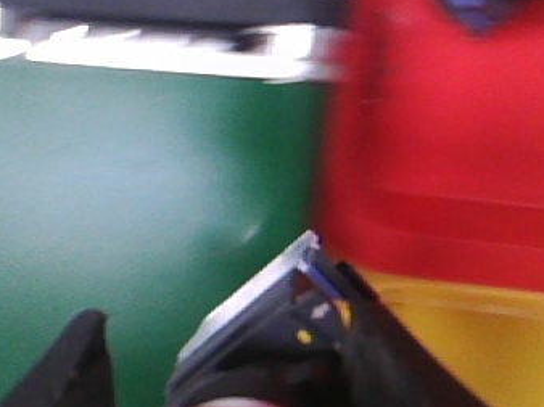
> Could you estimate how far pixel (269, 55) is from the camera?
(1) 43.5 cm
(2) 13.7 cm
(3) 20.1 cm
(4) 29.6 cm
(3) 20.1 cm
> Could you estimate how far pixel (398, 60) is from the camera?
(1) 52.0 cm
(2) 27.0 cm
(2) 27.0 cm
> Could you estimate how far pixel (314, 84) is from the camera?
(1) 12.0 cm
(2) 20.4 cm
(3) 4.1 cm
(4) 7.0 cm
(2) 20.4 cm
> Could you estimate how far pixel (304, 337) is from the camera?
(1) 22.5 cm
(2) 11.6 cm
(2) 11.6 cm
